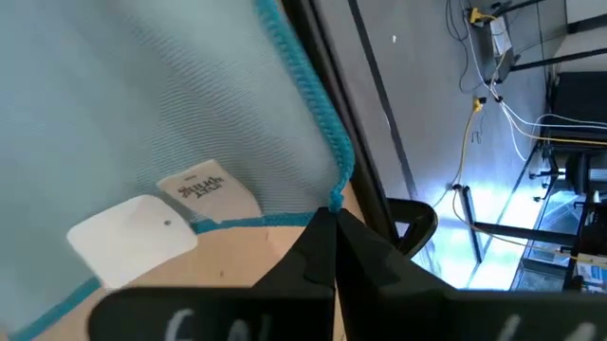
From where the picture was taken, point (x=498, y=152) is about 297.7 cm away.
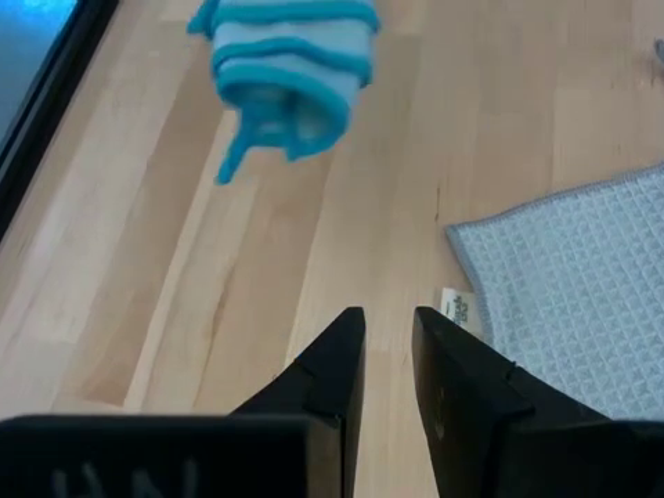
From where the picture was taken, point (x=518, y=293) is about 23.8 cm away.
